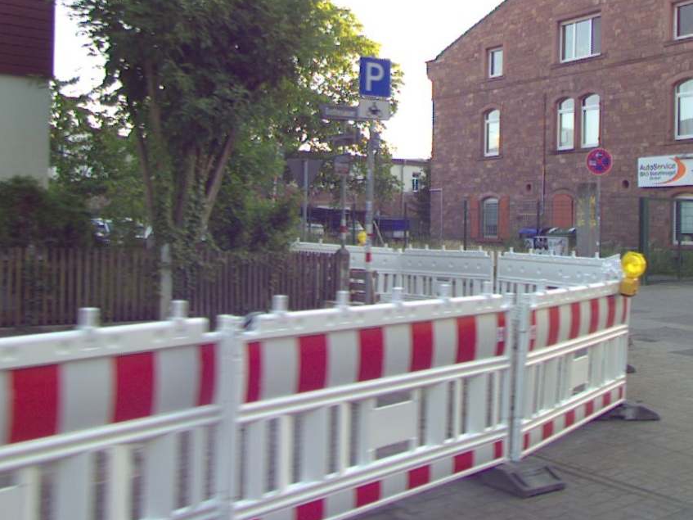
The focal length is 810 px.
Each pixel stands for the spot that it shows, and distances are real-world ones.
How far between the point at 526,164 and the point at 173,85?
84.5 ft

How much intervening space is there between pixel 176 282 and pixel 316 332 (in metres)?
2.44

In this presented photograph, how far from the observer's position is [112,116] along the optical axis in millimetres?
9386

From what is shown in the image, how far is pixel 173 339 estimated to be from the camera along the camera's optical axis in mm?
9962

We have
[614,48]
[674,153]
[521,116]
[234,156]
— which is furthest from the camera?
[521,116]

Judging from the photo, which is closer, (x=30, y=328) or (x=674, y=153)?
(x=30, y=328)

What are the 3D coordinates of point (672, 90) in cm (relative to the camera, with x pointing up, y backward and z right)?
(566, -2813, 1131)

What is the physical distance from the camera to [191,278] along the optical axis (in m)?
10.3

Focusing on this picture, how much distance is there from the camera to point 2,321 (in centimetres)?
906

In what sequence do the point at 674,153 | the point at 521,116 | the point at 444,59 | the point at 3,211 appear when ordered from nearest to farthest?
1. the point at 3,211
2. the point at 674,153
3. the point at 521,116
4. the point at 444,59

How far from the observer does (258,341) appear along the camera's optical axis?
1043 cm

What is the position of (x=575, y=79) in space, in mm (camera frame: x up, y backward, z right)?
(6815, -31712, 8969)

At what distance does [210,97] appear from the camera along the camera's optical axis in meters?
9.33

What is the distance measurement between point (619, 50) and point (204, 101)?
955 inches

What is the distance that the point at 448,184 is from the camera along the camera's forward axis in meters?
38.1

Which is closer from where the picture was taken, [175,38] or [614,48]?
[175,38]

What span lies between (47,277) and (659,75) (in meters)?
24.9

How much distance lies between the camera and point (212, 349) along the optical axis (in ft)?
31.2

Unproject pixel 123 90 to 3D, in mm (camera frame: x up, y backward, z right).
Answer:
(2046, -10045, -2809)

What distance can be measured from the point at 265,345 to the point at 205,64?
11.4ft

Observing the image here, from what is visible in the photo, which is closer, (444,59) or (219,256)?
(219,256)

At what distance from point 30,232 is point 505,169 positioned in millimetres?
28053

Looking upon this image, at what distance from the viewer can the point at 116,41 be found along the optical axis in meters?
9.05
